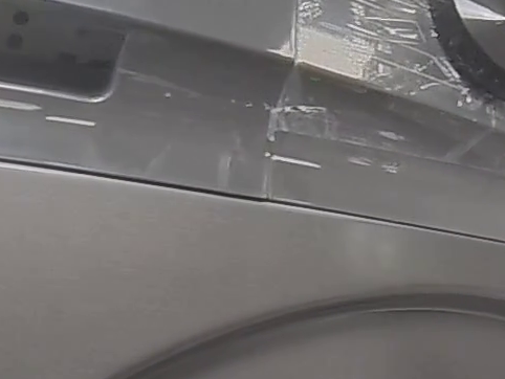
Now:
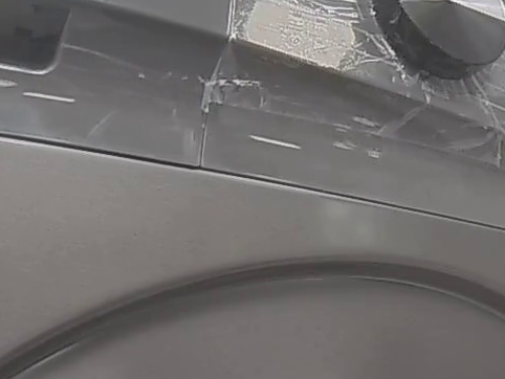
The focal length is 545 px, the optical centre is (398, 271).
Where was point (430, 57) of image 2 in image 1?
[493, 79]
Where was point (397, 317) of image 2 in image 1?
[463, 348]
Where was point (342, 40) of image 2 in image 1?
[405, 63]
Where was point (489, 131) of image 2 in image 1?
out of view
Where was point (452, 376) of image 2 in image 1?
out of view
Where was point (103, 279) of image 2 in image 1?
[167, 320]
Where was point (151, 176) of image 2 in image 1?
[216, 209]
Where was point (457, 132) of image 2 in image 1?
out of view
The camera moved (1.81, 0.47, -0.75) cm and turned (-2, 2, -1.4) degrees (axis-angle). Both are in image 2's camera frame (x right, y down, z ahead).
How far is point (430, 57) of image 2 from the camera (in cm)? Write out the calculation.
Same point in image 1: (493, 79)
Lens distortion: too large to triangulate
Depth by eye ~ 19.7 cm
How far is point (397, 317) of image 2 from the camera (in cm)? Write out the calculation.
Same point in image 1: (463, 348)
Lens distortion: small
Corrected for the turn = (463, 348) rotated by (2, -2, 1.4) degrees = (442, 330)
Disparity in x = 442 - 397 = 45 px
Pixels from centre = 442 - 398 = 44 px
Depth = (focal length * move right - pixels from centre * move ahead) / disparity = (545 * 1.81 - 44 * (-0.75)) / 45 = (986.45 - (-33)) / 45 = 1019.45 / 45 = 22.7 cm
